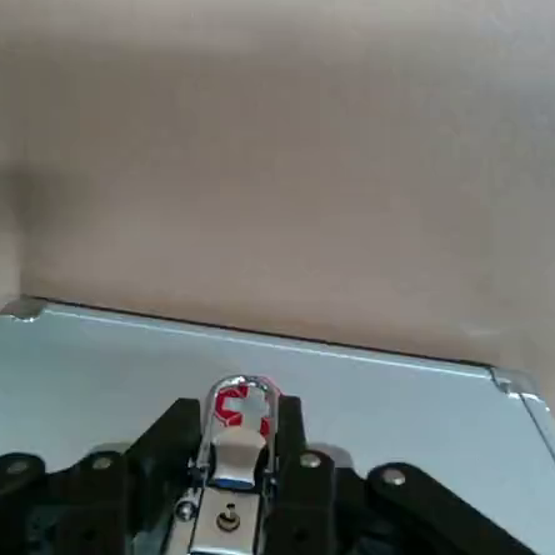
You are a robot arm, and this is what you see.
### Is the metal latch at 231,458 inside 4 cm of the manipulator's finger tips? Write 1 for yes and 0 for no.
1

